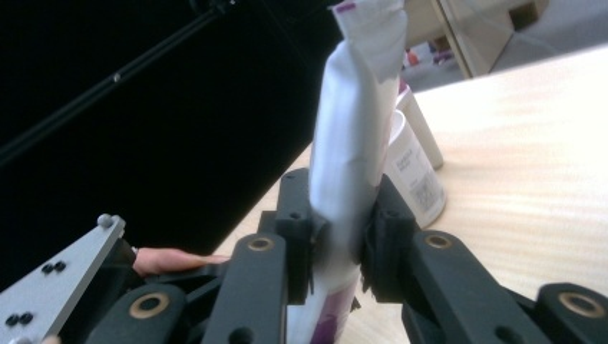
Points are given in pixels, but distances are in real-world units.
* **the spot at (27, 152) → the spot at (356, 207) length:** 0.961 metres
* **the spot at (554, 144) ↔ the spot at (476, 199) distance:** 0.083 metres
* **the spot at (532, 290) depth from viewpoint:** 0.196 metres
